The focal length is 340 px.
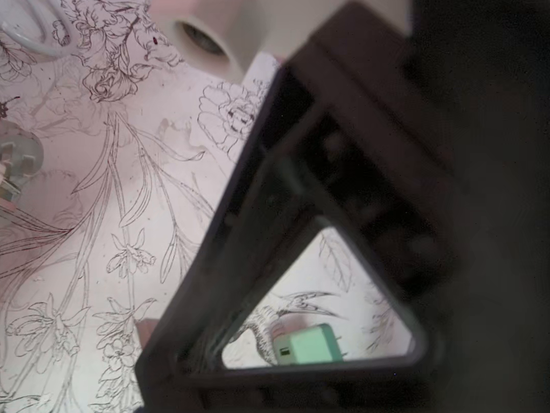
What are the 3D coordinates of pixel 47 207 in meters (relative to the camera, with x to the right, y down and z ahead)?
(-0.168, 0.000, 0.222)

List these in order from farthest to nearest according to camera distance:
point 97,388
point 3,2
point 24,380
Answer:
point 3,2, point 97,388, point 24,380

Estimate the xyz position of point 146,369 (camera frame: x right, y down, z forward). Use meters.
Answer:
(-0.033, 0.039, 0.081)

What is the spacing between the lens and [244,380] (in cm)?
6.9

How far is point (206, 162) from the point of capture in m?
0.338

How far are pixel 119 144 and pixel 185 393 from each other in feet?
0.846

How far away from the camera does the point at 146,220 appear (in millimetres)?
270

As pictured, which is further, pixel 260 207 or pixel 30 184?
pixel 30 184

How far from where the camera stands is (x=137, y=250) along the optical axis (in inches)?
9.97

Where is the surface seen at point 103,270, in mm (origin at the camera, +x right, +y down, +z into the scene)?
(-126, 44, 229)

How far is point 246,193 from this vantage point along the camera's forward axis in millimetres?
70

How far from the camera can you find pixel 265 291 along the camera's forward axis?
0.098 meters

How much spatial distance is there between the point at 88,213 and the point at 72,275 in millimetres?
49

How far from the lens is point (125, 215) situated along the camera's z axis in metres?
0.259

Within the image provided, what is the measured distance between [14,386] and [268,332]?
0.197 metres

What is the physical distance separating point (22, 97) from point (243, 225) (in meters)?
0.282

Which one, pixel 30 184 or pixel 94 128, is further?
pixel 94 128

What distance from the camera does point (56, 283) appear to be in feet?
0.673

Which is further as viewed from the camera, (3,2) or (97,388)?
(3,2)

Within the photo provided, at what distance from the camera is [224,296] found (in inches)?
3.17

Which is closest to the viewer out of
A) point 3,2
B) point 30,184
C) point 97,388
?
point 97,388

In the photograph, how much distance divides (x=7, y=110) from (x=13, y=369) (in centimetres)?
18.7
